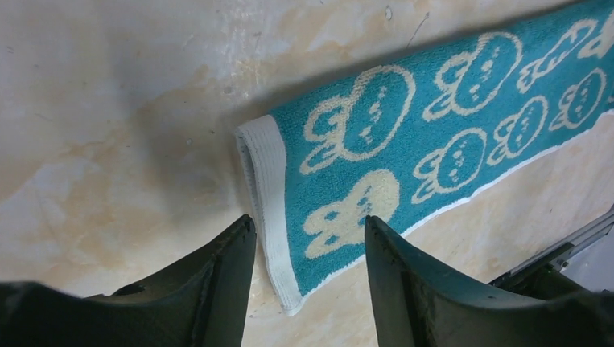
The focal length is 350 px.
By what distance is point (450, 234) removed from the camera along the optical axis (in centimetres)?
29.7

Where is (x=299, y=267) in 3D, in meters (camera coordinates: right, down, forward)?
(-0.004, 0.052, 0.192)

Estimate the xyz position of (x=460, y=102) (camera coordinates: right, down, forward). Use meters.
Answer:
(0.088, -0.041, 0.199)

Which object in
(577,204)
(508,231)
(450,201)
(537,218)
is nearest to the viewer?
(450,201)

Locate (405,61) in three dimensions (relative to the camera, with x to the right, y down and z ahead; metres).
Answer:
(0.047, -0.053, 0.164)

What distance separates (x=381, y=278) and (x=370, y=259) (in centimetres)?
1.9

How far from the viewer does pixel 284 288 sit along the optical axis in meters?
0.19

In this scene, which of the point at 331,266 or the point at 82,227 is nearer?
the point at 82,227

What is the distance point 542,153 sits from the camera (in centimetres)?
30.4

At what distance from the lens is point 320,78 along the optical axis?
5.93 inches

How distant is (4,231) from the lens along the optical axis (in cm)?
11.2

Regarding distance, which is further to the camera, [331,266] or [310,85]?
[331,266]

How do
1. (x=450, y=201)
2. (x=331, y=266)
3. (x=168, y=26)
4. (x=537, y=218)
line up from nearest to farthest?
(x=168, y=26), (x=331, y=266), (x=450, y=201), (x=537, y=218)

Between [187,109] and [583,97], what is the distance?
0.33m

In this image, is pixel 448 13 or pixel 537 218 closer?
pixel 448 13

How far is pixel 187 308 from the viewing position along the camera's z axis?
64 mm

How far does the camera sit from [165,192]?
13.6 centimetres

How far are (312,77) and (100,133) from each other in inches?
3.26

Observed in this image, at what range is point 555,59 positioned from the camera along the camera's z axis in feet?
0.75

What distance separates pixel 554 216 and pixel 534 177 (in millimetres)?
151

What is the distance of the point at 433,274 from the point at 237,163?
9.2 cm

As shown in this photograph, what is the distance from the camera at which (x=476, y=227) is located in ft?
1.05
